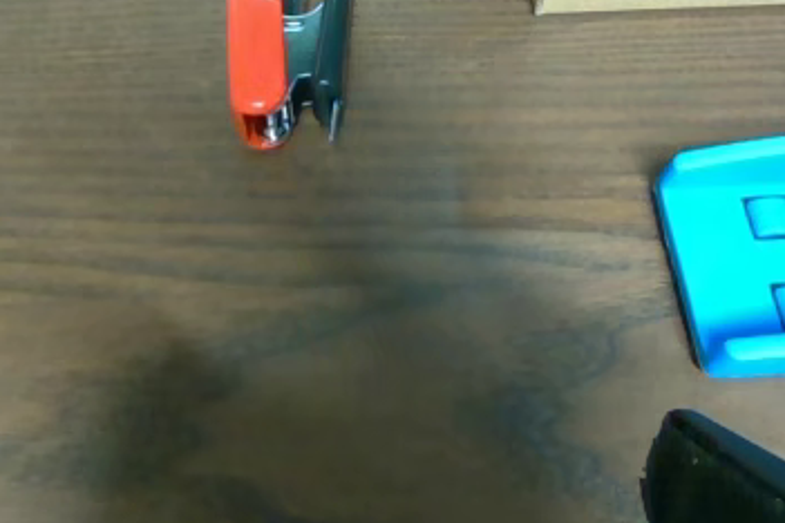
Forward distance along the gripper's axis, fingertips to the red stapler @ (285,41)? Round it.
13 cm
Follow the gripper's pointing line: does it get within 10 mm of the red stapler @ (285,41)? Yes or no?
no
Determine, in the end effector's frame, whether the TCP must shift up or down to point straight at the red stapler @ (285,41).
up
